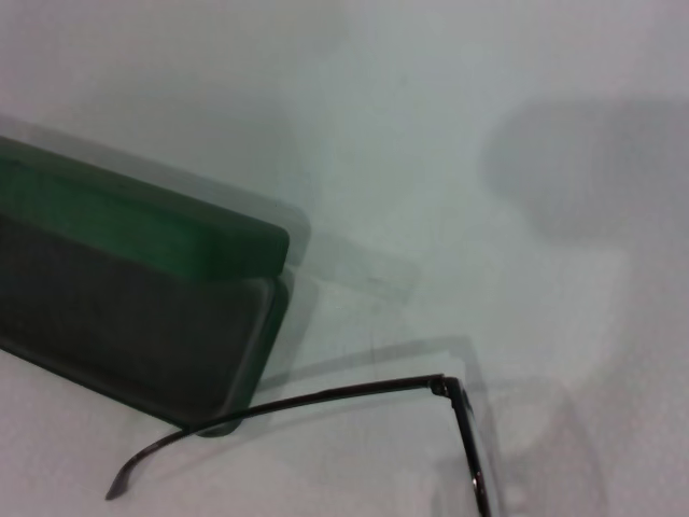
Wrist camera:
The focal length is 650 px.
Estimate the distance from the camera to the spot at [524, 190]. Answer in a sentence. The distance from the camera to the spot at [524, 190] is 26.1 centimetres.
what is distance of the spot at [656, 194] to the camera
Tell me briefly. The depth of the spot at [656, 194] is 24.9 centimetres.
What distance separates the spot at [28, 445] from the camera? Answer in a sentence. Along the camera's viewing axis, the spot at [28, 445] is 28.1 centimetres out.
